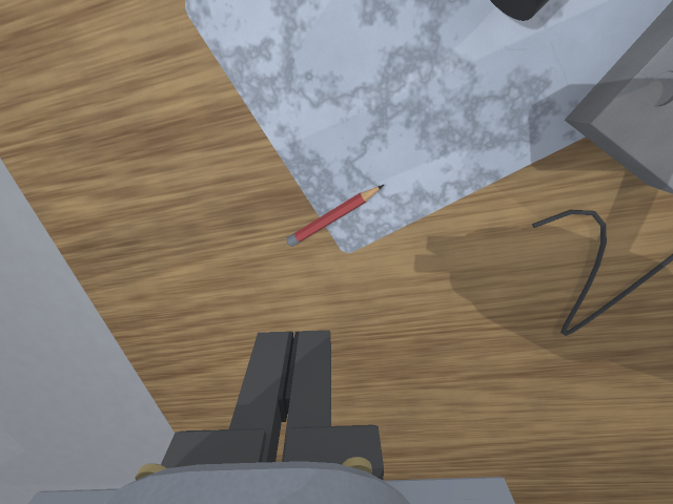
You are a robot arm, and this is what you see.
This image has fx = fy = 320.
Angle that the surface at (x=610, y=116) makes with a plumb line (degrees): 90°
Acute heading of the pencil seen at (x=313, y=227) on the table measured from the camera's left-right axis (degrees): 34°
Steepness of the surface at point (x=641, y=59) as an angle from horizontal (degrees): 90°
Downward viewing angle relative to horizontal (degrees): 63°
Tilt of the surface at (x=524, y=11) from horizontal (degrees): 90°
